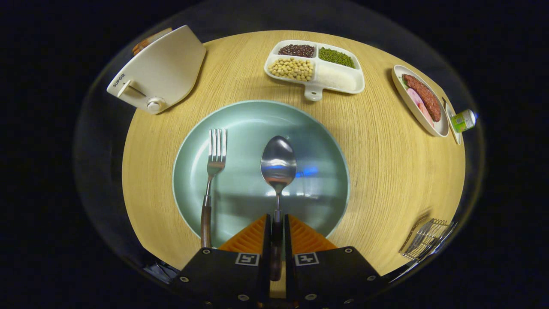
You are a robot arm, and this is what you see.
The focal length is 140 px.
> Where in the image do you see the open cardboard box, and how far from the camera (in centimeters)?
This image doesn't seem to have an open cardboard box in it.
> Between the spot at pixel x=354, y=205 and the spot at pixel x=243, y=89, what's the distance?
I get 24.3 cm.
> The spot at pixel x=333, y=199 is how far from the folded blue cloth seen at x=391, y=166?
I don't see the folded blue cloth anywhere in the frame.
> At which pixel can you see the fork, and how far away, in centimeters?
x=213, y=171, 15.8 cm
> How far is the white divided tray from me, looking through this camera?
Maybe 15.9 cm.
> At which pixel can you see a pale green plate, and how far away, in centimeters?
x=240, y=124, 16.2 cm
